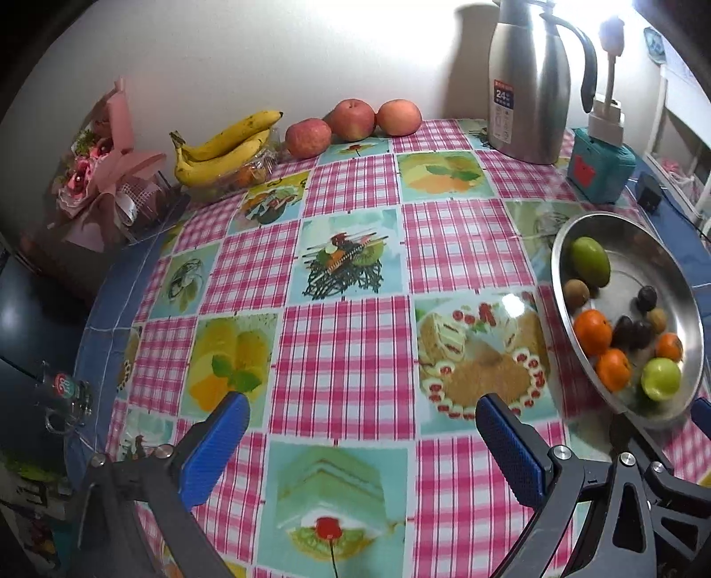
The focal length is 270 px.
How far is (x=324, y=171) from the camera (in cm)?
36.8

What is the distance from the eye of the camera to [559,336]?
19.3 centimetres

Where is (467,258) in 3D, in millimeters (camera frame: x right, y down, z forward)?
(105, -54, 249)

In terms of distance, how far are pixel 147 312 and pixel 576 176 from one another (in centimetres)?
65.8

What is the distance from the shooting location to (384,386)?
0.694ft

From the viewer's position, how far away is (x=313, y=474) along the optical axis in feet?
0.610

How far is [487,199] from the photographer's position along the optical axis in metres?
0.280

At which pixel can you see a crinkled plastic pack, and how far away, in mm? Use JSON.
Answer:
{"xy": [242, 173], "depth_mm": 378}

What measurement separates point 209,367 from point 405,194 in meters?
0.300

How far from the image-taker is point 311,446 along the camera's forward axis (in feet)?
0.652

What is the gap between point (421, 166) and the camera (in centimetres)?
32.8

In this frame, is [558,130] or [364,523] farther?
[558,130]

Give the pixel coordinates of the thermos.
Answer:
(529, 84)

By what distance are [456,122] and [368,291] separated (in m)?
0.385

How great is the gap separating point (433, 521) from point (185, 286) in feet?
1.291

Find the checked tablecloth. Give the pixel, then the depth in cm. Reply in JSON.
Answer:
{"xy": [347, 356], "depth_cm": 23.1}

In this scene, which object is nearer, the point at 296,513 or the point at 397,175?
the point at 296,513

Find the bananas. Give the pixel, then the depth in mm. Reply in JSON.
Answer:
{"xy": [227, 148], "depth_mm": 375}

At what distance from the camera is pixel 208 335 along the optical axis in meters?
0.276

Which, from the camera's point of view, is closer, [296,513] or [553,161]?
[296,513]

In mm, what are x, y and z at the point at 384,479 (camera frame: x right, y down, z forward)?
(18, 123, 174)
